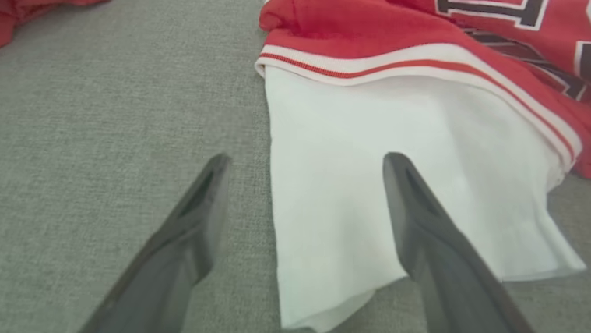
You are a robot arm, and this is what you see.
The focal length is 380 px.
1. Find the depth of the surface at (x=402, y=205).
roughly 9 centimetres
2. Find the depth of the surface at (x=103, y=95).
roughly 19 centimetres
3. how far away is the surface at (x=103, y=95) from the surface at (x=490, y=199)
roughly 18 centimetres
